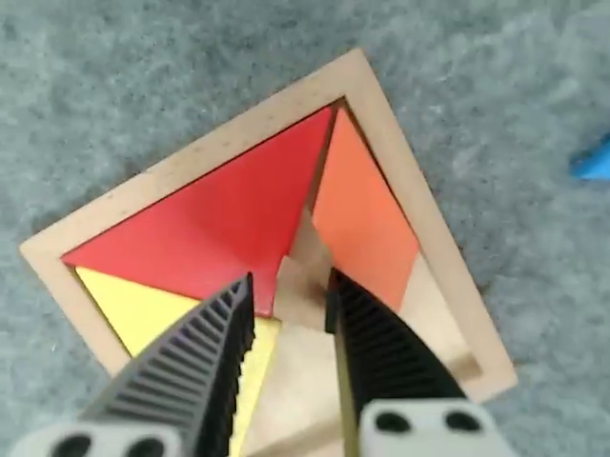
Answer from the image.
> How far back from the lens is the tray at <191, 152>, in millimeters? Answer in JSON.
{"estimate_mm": 128}
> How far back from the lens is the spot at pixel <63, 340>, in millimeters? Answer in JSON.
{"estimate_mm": 152}
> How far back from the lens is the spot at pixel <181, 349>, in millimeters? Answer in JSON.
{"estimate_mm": 94}
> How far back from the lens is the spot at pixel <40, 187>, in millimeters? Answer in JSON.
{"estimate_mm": 139}
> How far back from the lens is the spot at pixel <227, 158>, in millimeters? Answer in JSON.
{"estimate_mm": 128}
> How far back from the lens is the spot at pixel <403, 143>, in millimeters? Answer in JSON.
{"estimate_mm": 127}
